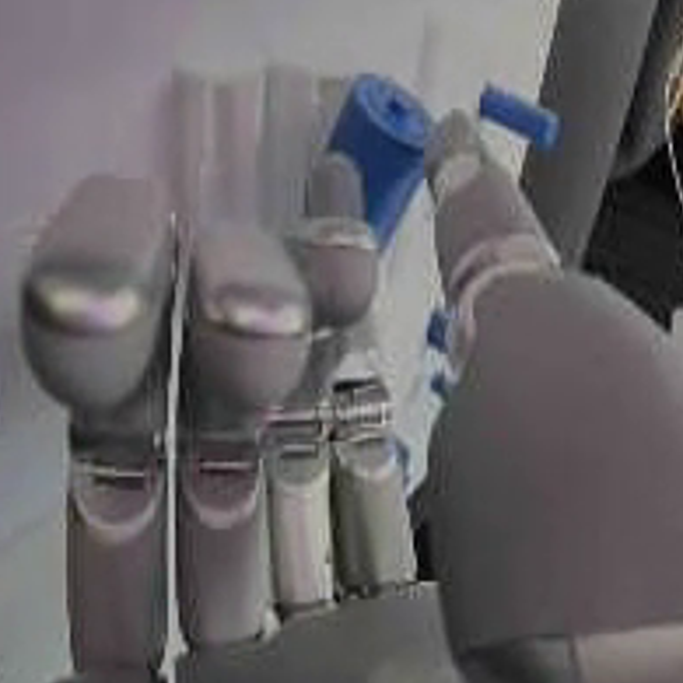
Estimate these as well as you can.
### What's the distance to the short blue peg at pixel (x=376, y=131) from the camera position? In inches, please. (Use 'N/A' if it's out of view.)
5.6 in, roughly.

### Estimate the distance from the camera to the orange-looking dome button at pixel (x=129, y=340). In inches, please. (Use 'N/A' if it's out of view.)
N/A

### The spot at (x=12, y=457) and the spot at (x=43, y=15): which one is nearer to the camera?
The closer one is the spot at (x=43, y=15).

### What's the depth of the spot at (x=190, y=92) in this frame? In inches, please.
Looks like 4.9 in.

